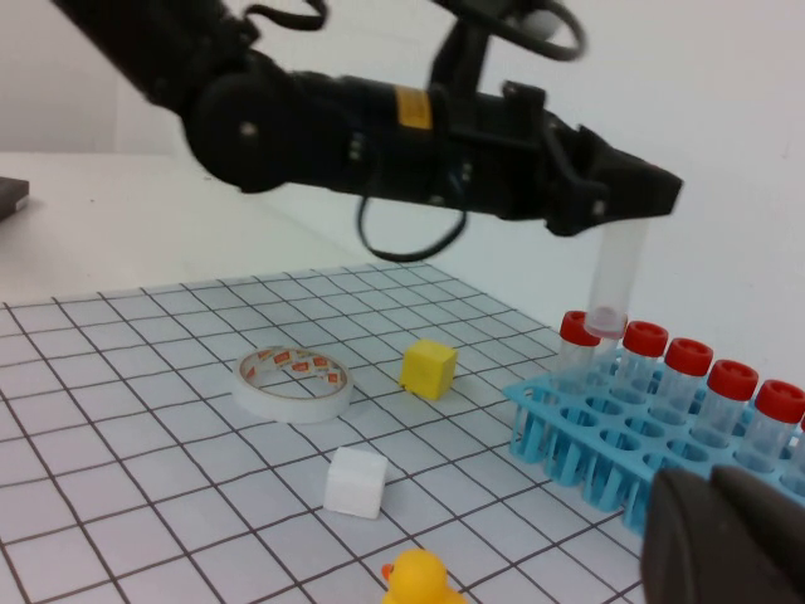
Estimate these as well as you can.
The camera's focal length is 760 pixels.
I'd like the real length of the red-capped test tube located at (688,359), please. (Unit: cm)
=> Roughly 6.1 cm.
